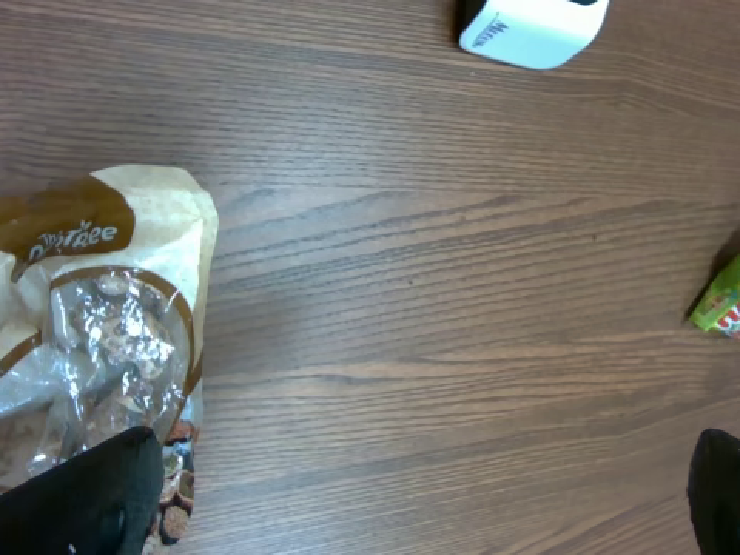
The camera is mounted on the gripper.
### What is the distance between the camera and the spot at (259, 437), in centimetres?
Close to 33.5 centimetres.

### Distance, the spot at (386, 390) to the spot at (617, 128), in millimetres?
approx 294 millimetres

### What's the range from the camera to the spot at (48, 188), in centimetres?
About 29.2 centimetres from the camera.

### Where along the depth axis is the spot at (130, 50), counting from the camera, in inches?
I'd estimate 11.9 inches.

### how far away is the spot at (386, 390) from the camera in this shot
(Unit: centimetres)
I'd say 36.0 centimetres.

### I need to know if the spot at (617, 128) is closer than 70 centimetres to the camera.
yes

